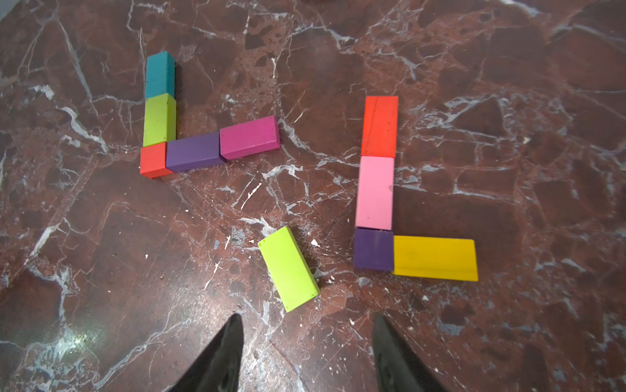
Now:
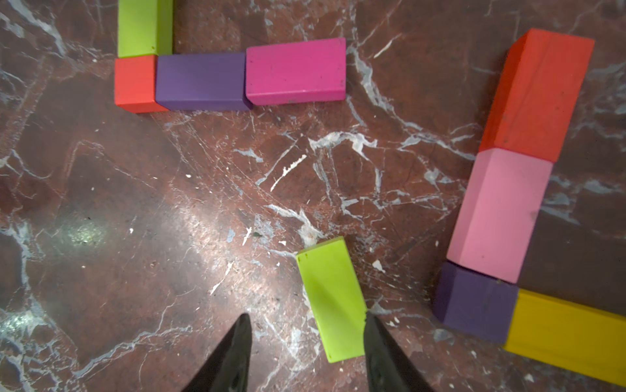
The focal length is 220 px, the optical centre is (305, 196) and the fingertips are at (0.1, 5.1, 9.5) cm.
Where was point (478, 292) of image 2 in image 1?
[370, 240]
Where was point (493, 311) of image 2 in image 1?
[382, 249]
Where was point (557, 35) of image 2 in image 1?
[379, 96]
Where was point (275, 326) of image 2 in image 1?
[251, 303]
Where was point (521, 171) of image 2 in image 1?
[377, 165]
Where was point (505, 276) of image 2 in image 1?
[384, 227]
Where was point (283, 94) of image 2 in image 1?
[242, 150]
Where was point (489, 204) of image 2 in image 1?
[365, 187]
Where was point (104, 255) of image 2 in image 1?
[125, 279]
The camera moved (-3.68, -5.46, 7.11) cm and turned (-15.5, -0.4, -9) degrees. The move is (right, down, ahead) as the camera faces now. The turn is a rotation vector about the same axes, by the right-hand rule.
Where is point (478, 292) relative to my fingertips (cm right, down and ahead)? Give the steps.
In image 1: (370, 240)
Lens distortion: small
Without the rotation = (370, 240) rotated by (15.5, 0.4, 9) degrees = (367, 190)
Shift in x = 367 - 478 = -111 px
Pixels from centre = 367 - 305 = 62 px
Depth = (focal length × move right - pixels from centre × move ahead) / shift = (220 × (-3.68) - 62 × 7.11) / (-111) = (-809.6 - 440.82) / (-111) = -1250.42 / (-111) = 11.3 cm
Right of the camera ≈ 8.9 cm
Down from the camera ≈ 4.6 cm
Offset = (right, down, depth) - fingertips = (8.9, 4.6, 11.3) - (0.1, 5.1, 9.5) = (8.8, -0.5, 1.8) cm
If I closed now, would that point be between the fingertips? no
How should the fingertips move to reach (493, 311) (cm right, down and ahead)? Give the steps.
In image 1: (382, 249)
Lens distortion: small
Without the rotation = (382, 249) rotated by (15.5, 0.4, 9) degrees = (377, 200)
Shift in x = 377 - 493 = -116 px
Pixels from centre = 377 - 305 = 72 px
Depth = (focal length × move right - pixels from centre × move ahead) / shift = (220 × (-3.68) - 72 × 7.11) / (-116) = (-809.6 - 511.92) / (-116) = -1321.52 / (-116) = 11.4 cm
Right of the camera ≈ 9.8 cm
Down from the camera ≈ 5.5 cm
Offset = (right, down, depth) - fingertips = (9.8, 5.5, 11.4) - (0.1, 5.1, 9.5) = (9.7, 0.4, 1.9) cm
If I closed now, would that point be between the fingertips? no
